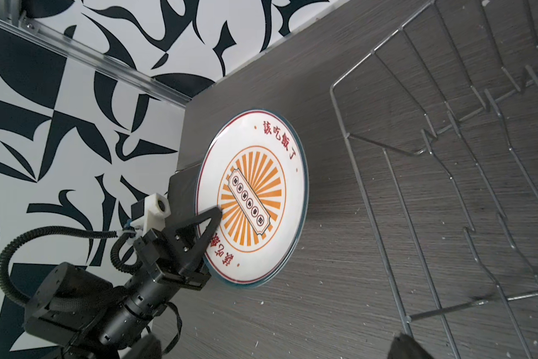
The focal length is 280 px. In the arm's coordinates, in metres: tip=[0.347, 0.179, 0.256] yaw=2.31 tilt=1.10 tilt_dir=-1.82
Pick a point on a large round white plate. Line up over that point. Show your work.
Large round white plate: at (255, 176)
Going straight down, the gripper lands at: (472, 319)
Offset right in the image ≈ -0.173 m
Offset up in the image ≈ 0.152 m
Image right, in the arm's axes = (cos(yaw), sin(yaw)) = (cos(2.31), sin(2.31)) = (-0.674, 0.739)
Image up, in the arm's axes = (-sin(yaw), cos(yaw)) = (-0.739, -0.674)
Move = offset right · image right + offset up · image up = -0.173 · (-0.674, 0.739) + 0.152 · (-0.739, -0.674) = (0.004, -0.230) m
Target = tip + move = (0.347, 0.179) + (0.004, -0.230) = (0.351, -0.051) m
Length of the move = √(0.004² + (-0.230)²) = 0.230 m
Lined up to begin with (within 0.02 m)? 0.230 ≥ 0.02, so no
